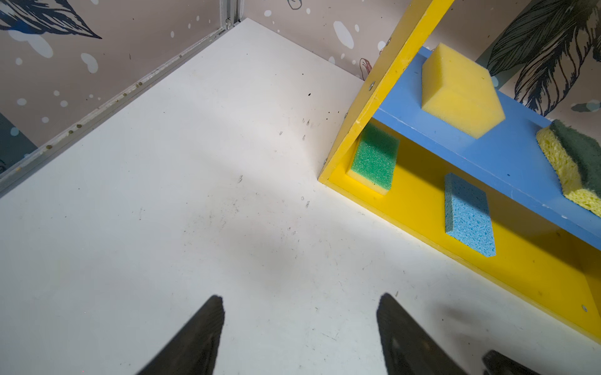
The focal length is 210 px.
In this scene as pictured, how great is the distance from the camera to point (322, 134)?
0.38 metres

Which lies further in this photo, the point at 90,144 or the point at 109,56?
the point at 109,56

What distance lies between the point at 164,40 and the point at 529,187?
0.58 metres

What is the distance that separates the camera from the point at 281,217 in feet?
0.92

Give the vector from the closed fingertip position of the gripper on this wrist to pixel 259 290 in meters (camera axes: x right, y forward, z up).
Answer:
(-0.044, 0.136, -0.060)

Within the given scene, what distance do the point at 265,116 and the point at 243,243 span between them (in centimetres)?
20.7

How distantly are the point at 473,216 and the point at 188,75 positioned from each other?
0.52 meters

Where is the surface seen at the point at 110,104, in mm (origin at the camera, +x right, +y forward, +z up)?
(-308, 344, 120)

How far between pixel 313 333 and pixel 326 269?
0.214ft

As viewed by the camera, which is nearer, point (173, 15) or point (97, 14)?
point (97, 14)

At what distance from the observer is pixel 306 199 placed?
0.30m

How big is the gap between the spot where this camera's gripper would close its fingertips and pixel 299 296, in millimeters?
160

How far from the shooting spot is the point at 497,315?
0.984ft

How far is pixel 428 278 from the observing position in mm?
297

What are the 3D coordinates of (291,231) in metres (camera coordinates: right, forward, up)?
(-0.010, 0.274, -0.059)

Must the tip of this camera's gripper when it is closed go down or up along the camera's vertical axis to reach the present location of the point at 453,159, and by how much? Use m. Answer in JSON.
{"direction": "up", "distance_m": 0.073}

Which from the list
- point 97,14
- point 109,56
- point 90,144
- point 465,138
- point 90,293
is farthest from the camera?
point 109,56

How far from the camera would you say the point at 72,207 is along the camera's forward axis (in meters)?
0.22

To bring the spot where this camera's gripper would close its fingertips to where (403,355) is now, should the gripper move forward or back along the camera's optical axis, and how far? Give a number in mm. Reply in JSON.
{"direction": "back", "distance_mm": 21}

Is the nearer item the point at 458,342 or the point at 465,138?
the point at 465,138

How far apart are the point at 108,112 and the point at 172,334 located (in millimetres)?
331

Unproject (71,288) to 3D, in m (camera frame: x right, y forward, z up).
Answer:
(-0.205, 0.190, -0.089)

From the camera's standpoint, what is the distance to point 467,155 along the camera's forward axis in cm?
21.2

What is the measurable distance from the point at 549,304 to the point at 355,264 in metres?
0.32

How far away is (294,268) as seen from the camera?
252mm

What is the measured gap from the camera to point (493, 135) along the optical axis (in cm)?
24.7

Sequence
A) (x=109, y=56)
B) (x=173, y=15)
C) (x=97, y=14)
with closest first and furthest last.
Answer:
(x=97, y=14)
(x=109, y=56)
(x=173, y=15)
